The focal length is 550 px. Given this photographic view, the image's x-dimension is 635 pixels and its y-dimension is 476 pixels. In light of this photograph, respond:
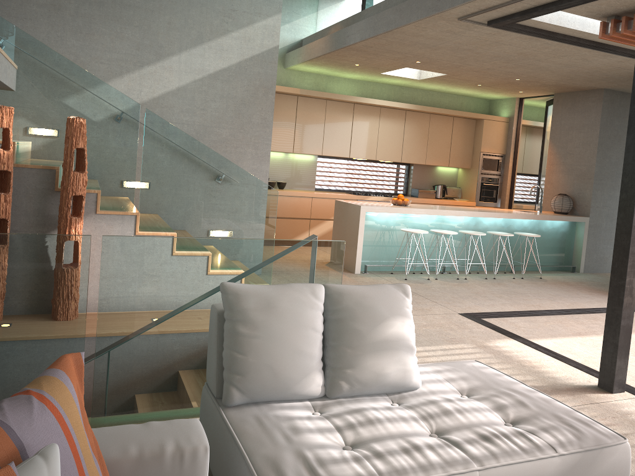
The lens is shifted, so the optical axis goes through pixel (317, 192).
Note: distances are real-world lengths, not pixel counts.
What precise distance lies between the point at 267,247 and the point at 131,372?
0.94 meters

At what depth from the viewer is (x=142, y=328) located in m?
2.80

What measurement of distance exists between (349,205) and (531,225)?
10.2 feet

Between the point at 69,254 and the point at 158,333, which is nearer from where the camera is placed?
the point at 69,254

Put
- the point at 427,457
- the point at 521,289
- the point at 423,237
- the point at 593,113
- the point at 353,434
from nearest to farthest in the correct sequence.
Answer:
1. the point at 427,457
2. the point at 353,434
3. the point at 521,289
4. the point at 423,237
5. the point at 593,113

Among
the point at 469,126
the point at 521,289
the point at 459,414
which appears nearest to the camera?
the point at 459,414

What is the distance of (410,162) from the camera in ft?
32.9

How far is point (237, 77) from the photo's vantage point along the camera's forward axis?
636cm

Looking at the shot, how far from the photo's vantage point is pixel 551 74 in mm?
7837

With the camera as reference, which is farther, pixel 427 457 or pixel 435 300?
pixel 435 300

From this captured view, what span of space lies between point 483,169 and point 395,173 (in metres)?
1.66

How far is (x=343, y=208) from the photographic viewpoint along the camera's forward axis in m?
7.61

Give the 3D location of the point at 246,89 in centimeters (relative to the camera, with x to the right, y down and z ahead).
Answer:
(-83, -120, 641)

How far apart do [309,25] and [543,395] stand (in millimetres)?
7923

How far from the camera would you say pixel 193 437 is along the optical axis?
163cm

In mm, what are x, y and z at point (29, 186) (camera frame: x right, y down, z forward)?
(-2292, -46, 4360)

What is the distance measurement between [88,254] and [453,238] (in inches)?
242

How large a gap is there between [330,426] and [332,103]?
7553 millimetres

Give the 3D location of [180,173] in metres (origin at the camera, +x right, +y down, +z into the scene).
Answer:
(-1.23, -0.17, 4.89)

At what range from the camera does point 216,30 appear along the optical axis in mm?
6220

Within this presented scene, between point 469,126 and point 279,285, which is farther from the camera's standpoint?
point 469,126

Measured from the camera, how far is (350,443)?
81.5 inches

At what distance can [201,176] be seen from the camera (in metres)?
4.97
